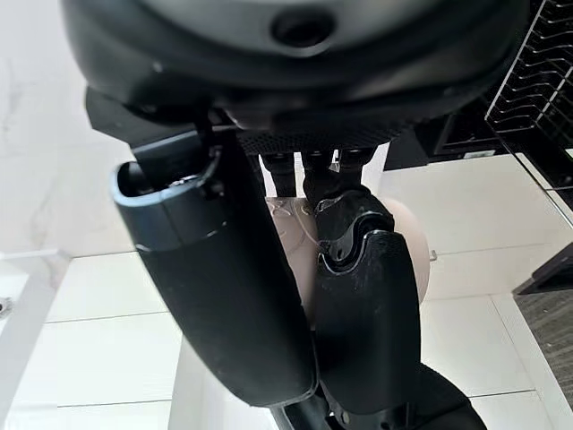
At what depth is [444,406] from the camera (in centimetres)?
12.0

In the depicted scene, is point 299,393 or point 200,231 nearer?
point 200,231

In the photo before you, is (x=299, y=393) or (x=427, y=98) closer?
(x=427, y=98)

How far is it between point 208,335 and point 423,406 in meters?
0.105

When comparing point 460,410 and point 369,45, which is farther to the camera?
point 460,410

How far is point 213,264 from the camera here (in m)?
0.065

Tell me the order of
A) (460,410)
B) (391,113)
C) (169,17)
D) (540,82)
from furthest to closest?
(540,82) → (460,410) → (391,113) → (169,17)

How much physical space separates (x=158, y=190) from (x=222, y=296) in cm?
3.0

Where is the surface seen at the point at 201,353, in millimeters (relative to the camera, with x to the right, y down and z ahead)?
(-23, 36, 76)

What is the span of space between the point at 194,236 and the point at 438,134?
60.8 centimetres

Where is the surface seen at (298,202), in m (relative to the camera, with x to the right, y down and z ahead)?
(0.006, -0.010, 0.122)

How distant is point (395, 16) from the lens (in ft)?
0.161

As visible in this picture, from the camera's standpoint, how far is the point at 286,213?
0.394 feet

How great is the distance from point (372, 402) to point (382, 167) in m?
0.513

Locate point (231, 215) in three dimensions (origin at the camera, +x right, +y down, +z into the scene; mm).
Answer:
(-13, -2, 63)

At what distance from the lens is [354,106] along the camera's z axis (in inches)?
2.48

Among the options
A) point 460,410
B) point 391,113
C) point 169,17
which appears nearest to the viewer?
point 169,17

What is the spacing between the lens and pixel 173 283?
0.067 metres

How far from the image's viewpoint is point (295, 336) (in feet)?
0.274

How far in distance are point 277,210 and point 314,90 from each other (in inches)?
2.63

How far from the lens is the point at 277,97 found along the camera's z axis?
0.057 meters

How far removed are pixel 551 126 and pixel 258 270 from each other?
0.681 meters

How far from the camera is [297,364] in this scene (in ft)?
0.289
